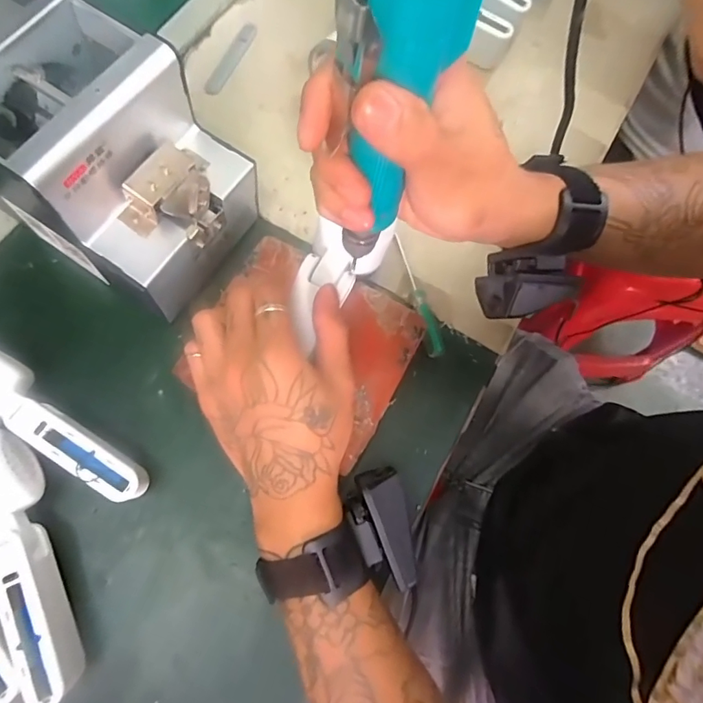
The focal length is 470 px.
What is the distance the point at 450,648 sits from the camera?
1.524 ft

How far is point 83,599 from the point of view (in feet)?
1.015

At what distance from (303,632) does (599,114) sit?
50.8cm

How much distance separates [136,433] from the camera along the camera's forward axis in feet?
1.127

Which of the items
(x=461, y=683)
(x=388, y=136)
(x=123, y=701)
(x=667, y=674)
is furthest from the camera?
(x=461, y=683)

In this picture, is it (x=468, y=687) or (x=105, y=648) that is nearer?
(x=105, y=648)

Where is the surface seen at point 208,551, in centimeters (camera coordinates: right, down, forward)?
(-10.2, 14.0, 32.9)

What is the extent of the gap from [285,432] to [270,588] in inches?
3.56

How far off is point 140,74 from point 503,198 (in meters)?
0.223

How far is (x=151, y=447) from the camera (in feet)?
1.127

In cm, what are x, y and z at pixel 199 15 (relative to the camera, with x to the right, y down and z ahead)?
(-16.7, -36.5, 47.9)

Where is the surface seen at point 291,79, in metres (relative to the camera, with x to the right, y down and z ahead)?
(-0.062, -0.276, 0.460)

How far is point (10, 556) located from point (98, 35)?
339mm

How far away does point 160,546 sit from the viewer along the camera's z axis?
1.052ft

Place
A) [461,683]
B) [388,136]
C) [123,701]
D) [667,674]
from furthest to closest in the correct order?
[461,683], [123,701], [667,674], [388,136]

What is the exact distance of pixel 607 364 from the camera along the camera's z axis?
3.424 feet

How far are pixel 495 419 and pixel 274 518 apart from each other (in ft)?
1.076

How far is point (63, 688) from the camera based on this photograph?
26.9 centimetres

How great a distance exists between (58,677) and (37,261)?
0.296 m

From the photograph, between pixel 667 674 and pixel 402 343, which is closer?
pixel 667 674

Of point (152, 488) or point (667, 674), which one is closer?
point (667, 674)

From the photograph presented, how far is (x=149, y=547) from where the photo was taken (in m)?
0.320

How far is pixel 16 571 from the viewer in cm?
27.4
